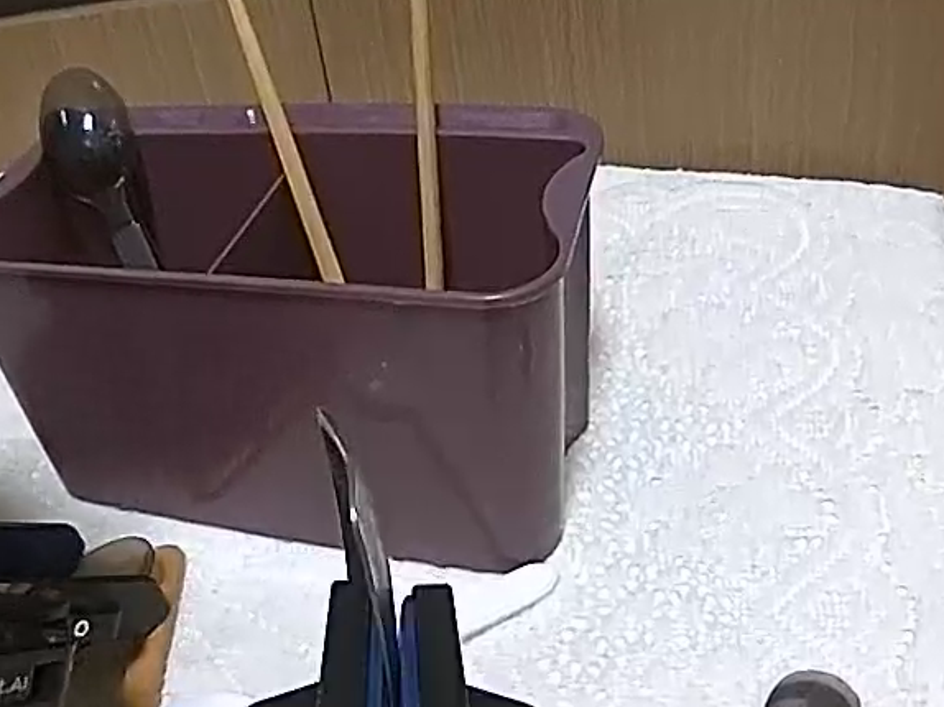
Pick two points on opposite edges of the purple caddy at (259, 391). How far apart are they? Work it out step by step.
True size ~ 12.0 cm
Edges: (251, 533), (273, 156)
Size in the image = sqrt((273 - 251)**2 + (533 - 156)**2) = 378 px
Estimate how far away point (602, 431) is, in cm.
33.4
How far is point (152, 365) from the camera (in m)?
0.280
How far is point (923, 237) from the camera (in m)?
0.387
